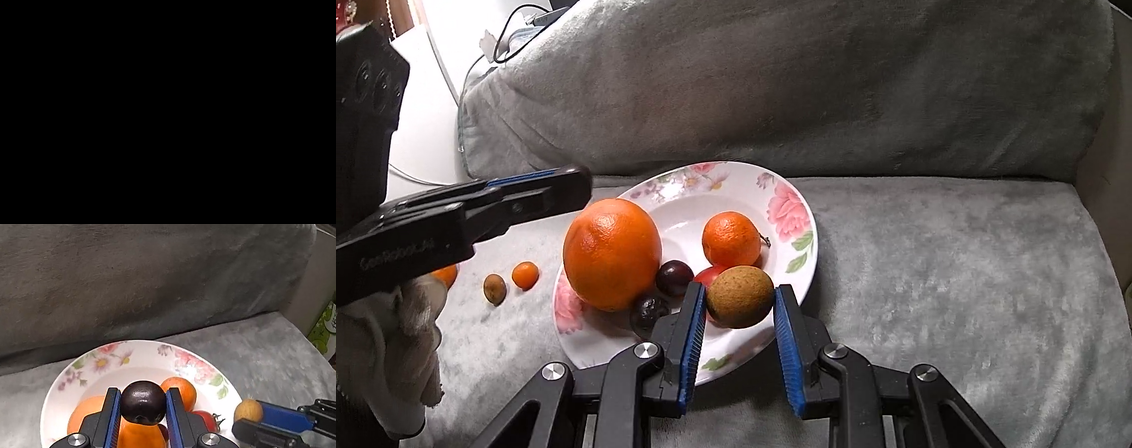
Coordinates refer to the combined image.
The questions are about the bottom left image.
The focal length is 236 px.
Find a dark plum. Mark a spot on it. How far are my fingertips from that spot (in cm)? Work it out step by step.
Where the fingertips would meet: pixel (143, 395), depth ≈ 13.1 cm
Dark plum: pixel (142, 401), depth ≈ 10.9 cm
Forward = object depth − fingertip depth = 10.9 − 13.1 = -2.2 cm
Right of the fingertips ≈ 0.0 cm
Down from the fingertips ≈ -0.3 cm
Total distance = √(forward² + right² + down²) = √((-2.2)² + 0.0² + (-0.3)²) = 2.2 cm
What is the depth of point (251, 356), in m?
0.30
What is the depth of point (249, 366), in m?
0.28
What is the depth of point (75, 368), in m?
0.21
